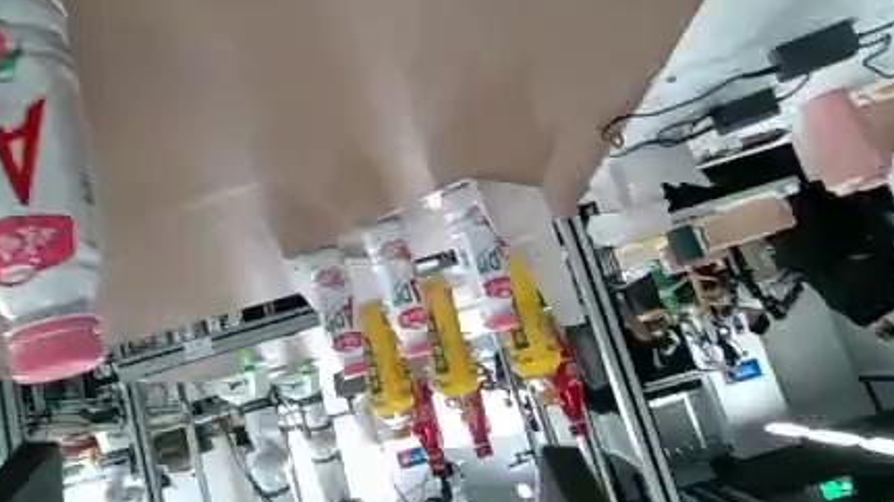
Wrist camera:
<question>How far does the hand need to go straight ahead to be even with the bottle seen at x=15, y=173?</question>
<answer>8.0in</answer>
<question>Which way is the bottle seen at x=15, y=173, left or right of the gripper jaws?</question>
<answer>Left</answer>
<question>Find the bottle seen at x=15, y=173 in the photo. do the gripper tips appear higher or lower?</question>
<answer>Lower</answer>
